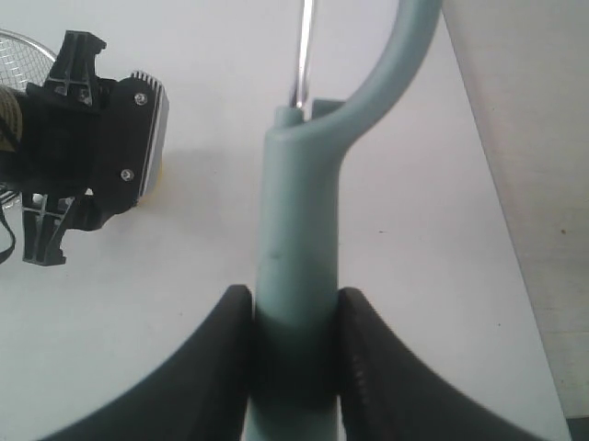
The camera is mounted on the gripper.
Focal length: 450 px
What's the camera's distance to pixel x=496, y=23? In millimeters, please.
approximately 583 millimeters

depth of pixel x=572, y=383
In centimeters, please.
approximately 38.3 centimeters

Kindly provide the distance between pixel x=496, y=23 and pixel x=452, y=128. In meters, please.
approximately 0.195 meters

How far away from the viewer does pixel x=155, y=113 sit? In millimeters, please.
approximately 258 millimeters

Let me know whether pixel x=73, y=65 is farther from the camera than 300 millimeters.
no

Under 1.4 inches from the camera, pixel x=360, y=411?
no

